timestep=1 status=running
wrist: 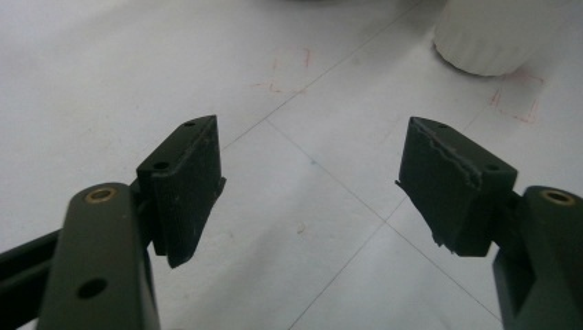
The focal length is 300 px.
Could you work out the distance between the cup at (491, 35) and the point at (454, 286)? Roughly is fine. 144 millimetres
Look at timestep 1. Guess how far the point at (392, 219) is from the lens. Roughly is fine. 154 millimetres
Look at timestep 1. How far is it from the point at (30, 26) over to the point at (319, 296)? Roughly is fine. 285 millimetres
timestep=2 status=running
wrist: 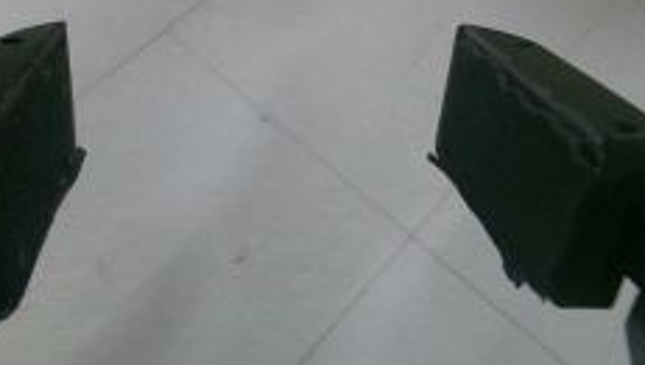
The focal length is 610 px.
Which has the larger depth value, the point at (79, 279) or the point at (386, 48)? the point at (386, 48)
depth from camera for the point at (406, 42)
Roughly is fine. 187 millimetres
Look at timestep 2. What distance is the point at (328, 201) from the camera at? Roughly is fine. 162 millimetres
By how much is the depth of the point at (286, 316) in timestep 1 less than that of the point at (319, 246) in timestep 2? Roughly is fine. 26 millimetres
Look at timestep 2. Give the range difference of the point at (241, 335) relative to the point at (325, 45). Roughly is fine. -39 millimetres
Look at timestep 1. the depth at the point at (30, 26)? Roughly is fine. 228 millimetres
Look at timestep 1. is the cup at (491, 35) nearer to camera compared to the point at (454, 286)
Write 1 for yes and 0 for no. 0
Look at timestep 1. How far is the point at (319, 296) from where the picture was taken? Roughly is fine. 135 millimetres
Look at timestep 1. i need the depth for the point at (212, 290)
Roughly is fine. 136 millimetres
